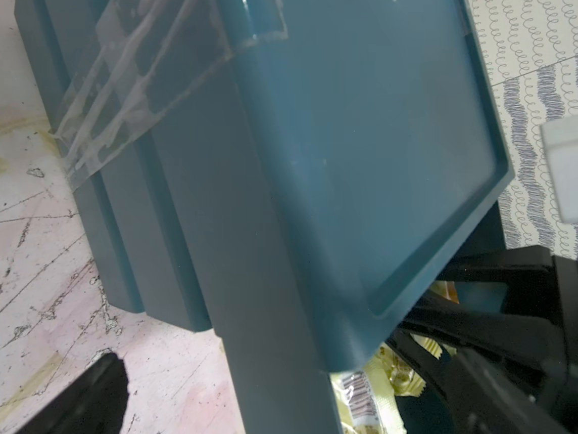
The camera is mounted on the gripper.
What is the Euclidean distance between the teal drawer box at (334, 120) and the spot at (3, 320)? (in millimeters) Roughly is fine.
241
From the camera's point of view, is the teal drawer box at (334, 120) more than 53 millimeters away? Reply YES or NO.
YES.
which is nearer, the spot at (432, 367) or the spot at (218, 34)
spot at (218, 34)
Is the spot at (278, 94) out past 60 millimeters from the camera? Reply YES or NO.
YES.
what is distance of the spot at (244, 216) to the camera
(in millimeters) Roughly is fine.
100
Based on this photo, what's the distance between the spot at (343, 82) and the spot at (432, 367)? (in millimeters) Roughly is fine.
138
